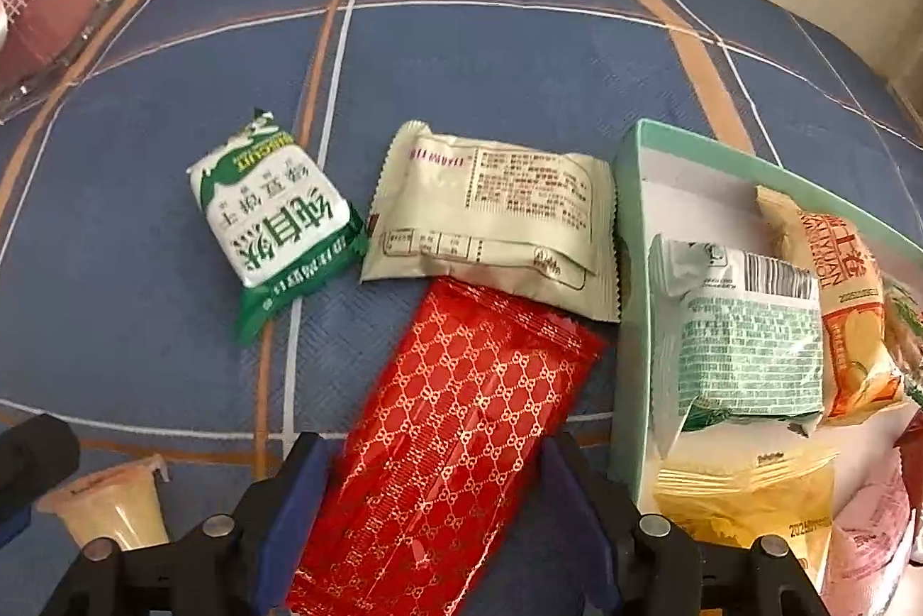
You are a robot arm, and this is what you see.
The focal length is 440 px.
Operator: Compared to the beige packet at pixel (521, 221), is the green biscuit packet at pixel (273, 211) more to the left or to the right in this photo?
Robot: left
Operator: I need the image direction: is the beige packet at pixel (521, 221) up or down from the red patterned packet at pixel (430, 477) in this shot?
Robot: up
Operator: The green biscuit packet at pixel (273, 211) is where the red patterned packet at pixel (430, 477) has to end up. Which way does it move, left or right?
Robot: left
